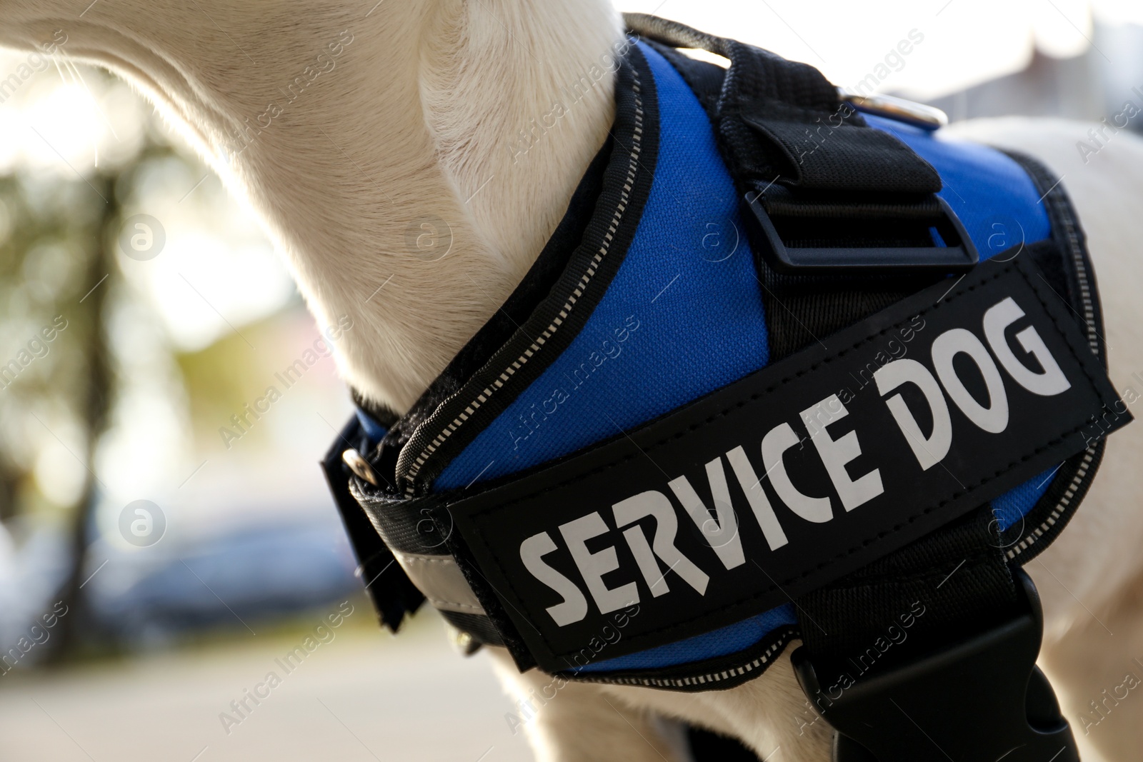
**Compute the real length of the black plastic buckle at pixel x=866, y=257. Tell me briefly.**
It comes to about 2 in.

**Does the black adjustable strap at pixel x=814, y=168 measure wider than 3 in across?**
no

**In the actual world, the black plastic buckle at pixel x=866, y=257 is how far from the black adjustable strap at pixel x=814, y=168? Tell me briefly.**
Around 1 in.

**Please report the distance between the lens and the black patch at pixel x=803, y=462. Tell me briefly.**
About 10 in from the camera.

